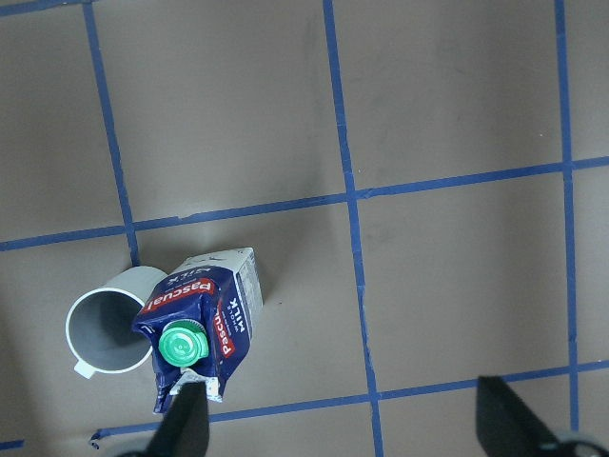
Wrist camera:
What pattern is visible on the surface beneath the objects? The surface is marked with a grid of blue lines.
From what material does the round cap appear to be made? Plastic.
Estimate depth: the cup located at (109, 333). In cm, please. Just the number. 46.3
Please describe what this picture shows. A white cup and a dark blue and white carton with a green cap lie side by side on a greyish surface, with dark gripper tips visible at the bottom edge.
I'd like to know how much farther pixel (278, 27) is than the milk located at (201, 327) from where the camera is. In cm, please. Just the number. 14.0
